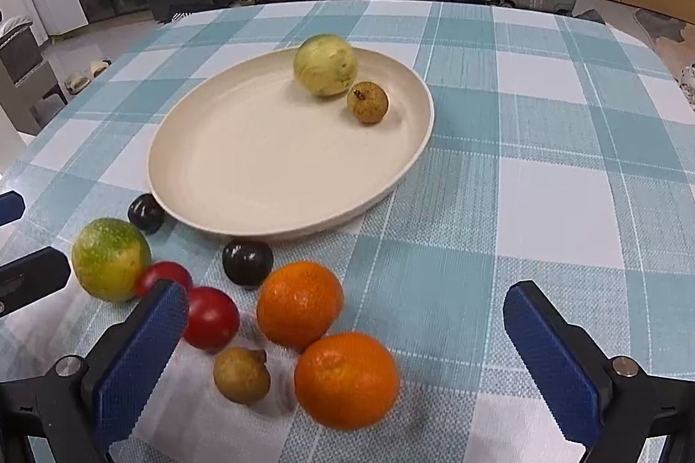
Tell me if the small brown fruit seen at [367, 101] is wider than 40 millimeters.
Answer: no
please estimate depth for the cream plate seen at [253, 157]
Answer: 261 millimeters
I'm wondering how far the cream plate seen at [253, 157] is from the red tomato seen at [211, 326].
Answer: 133 millimeters
